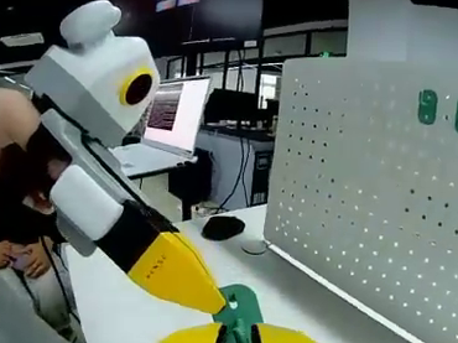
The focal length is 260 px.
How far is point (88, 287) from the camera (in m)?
0.356
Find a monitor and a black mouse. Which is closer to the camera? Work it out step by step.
Monitor: pixel (178, 100), depth ≈ 76.4 cm
Black mouse: pixel (220, 228), depth ≈ 57.8 cm
Compare the depths: 57.8 < 76.4
Answer: black mouse
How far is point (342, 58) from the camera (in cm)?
33.0
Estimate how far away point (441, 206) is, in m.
0.249
